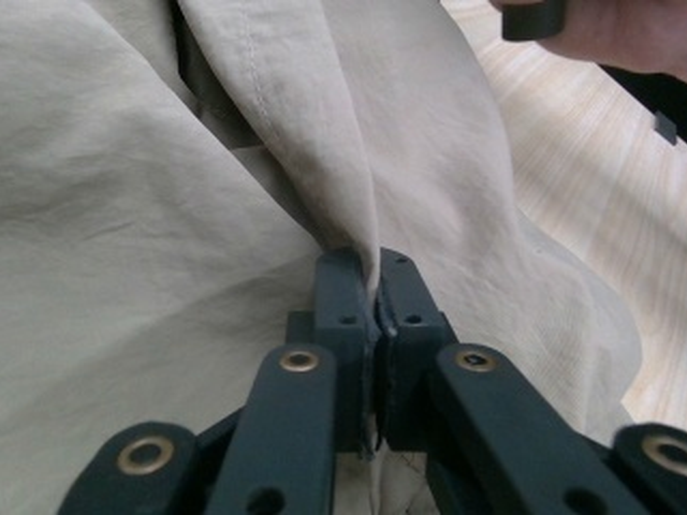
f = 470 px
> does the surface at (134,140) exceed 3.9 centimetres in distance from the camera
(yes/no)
yes
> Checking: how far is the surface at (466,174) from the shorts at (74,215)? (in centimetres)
about 13.3 centimetres
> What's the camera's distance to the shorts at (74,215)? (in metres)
about 0.090 metres
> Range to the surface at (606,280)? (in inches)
about 8.6 inches
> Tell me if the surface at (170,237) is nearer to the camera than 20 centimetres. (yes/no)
yes
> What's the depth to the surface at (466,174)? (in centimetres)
about 17.6 centimetres
